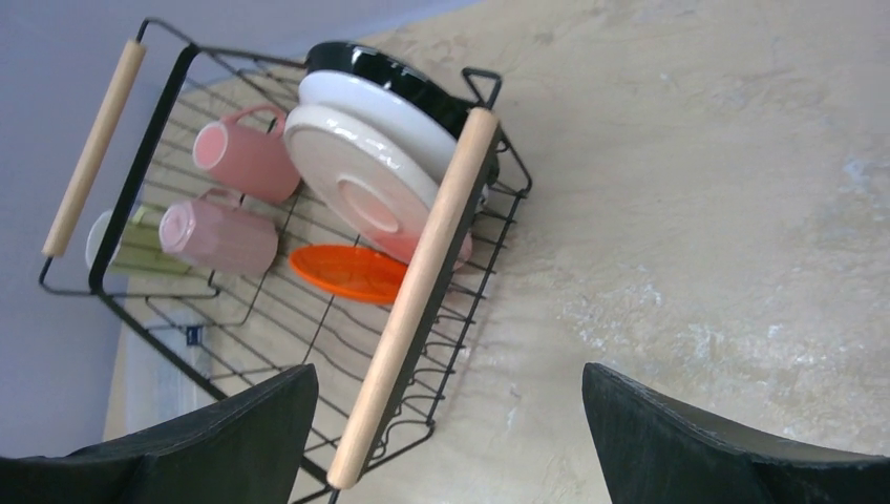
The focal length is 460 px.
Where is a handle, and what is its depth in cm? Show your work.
Position in the image: (82, 181)
Endpoints: (51, 256), (138, 43)
Span in the image = √((138 − 51)² + (256 − 43)²) = 230 px
Physical span ≈ 24.9 cm
Depth = focal length × physical span ÷ span in the image = 460 × 24.9 ÷ 230 = 49.8 cm
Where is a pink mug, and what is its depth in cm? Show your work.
Position in the image: (239, 152)
Endpoints: (234, 114), (252, 195)
Span in the image = √((252 − 234)² + (195 − 114)²) = 83 px
Physical span ≈ 9.6 cm
Depth = focal length × physical span ÷ span in the image = 460 × 9.6 ÷ 83 = 53.2 cm
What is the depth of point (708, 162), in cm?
40.1
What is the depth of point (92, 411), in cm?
71.1
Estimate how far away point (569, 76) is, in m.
0.474
